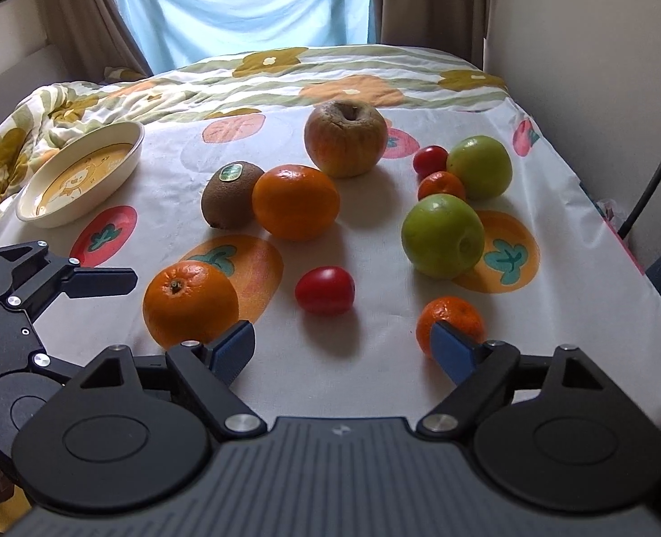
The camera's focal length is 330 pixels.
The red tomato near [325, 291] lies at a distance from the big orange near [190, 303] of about 7.5cm.
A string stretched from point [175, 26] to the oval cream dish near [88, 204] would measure 158.3cm.
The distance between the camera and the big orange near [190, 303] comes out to 16.8cm.
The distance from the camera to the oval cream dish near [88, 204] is 27.1cm.
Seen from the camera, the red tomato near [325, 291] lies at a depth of 18.9cm.
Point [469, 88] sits 79.1cm from the camera.
